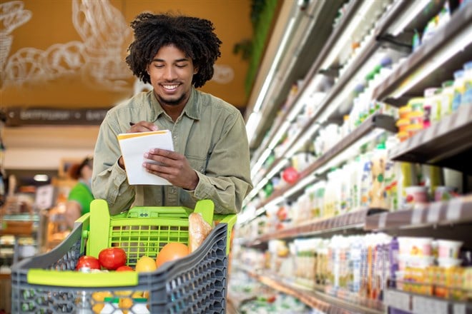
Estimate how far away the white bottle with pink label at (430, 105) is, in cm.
233.2
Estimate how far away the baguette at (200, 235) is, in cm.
183.5
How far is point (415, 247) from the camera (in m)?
2.31
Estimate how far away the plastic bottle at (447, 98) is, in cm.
218.8
